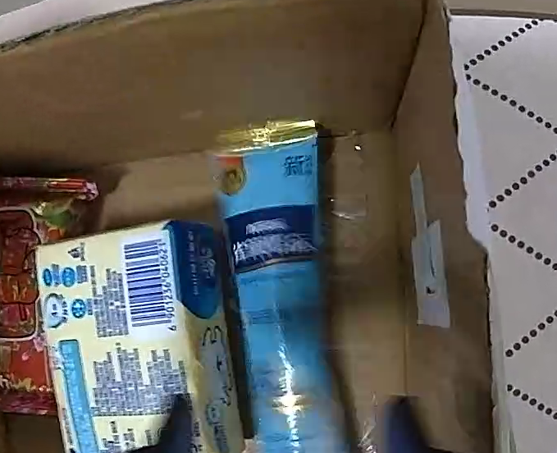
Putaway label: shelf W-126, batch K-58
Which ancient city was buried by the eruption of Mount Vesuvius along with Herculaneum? Pompeii
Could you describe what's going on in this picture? An open cardboard box is seen from above with a few packaged items inside: a shiny red packet, a pale yellow pack with a barcode, and a light blue tube-like package. Part of the box on the right is empty, and beyond it is a pale surface with dotted lines. Dark, blurry shapes show at the bottom edge.
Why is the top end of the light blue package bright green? It isn't green; the top end of the light blue package is gold.
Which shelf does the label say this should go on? It should go on shelf W-126.
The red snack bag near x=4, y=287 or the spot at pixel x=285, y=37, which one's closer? spot at pixel x=285, y=37
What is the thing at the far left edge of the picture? It's a shiny red packet, only partly in view.
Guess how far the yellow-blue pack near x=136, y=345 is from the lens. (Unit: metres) 0.162
